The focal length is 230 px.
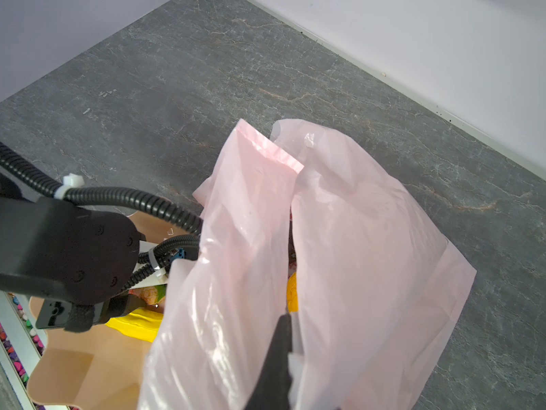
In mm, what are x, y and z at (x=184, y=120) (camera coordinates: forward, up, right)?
(483, 163, -181)

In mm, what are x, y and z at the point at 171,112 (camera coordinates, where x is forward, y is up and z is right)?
(493, 180, -211)

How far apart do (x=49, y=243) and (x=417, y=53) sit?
56.0 cm

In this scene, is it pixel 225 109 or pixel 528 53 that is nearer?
pixel 528 53

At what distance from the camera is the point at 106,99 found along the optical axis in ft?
1.70

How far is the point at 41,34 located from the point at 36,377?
24.94 inches

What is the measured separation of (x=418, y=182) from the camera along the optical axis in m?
0.39

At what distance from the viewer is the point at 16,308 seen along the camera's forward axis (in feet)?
1.22

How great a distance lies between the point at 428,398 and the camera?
290 millimetres

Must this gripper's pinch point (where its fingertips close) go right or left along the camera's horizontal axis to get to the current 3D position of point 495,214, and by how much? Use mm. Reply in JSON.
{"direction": "right", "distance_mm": 367}

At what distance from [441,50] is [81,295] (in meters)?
0.56

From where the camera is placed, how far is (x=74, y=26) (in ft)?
1.82

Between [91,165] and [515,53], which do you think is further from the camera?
[91,165]

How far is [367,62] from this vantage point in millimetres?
488

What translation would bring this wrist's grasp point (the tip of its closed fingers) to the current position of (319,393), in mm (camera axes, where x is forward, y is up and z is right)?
(-36, 3, 5)

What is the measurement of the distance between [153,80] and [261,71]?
245 mm

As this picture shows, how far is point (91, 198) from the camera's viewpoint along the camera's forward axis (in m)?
0.15

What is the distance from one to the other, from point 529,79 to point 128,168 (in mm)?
687

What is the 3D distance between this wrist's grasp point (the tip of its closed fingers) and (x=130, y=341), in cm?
33.6

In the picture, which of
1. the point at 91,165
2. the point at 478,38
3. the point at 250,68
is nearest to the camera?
the point at 478,38

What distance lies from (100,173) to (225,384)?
49.4 centimetres

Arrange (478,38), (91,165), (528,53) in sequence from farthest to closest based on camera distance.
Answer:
(91,165), (478,38), (528,53)

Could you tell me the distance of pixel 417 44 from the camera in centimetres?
40.1

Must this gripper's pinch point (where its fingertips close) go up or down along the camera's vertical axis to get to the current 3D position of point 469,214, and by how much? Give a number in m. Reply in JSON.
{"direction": "up", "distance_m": 0.035}

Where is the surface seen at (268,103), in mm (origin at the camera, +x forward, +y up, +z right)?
(481, 200, -7)

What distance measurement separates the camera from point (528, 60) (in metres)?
0.31

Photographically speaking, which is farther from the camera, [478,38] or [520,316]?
[478,38]
